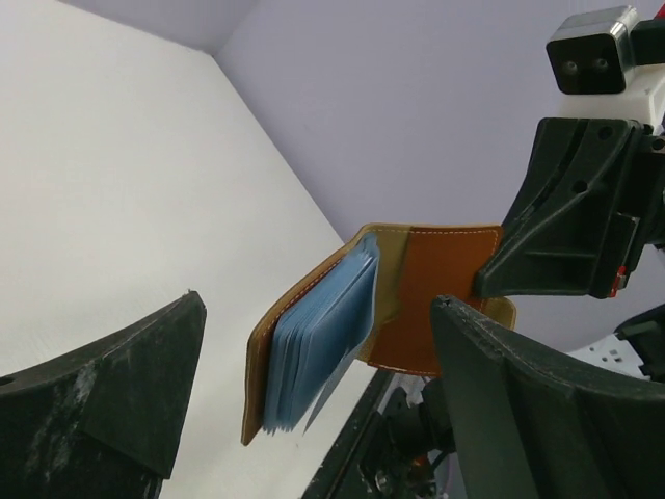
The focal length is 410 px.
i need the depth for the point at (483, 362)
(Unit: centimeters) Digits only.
9.5

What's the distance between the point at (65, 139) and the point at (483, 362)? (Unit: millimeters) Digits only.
492

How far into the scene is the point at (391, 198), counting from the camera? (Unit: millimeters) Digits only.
815

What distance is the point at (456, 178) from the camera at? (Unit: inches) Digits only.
30.0

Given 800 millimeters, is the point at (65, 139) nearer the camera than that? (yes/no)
yes

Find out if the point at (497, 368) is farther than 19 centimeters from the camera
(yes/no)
no

